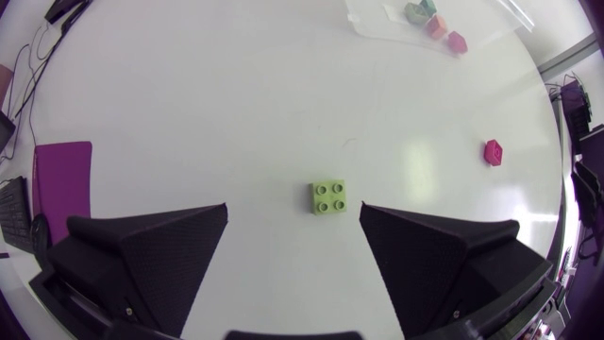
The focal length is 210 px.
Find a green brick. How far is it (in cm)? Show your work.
Location: (330, 189)
Endpoints: (327, 181), (330, 212)
Span in the image = √((330 − 327)² + (212 − 181)²) = 31 px
Actual span ≈ 3.0 cm
Distance = focal length × actual span ÷ span in the image = 210 × 3.0 ÷ 31 = 20.3 cm
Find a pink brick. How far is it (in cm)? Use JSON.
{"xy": [456, 42], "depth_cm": 25.3}
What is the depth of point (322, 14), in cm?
25.6
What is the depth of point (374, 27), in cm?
25.9
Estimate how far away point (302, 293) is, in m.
0.197
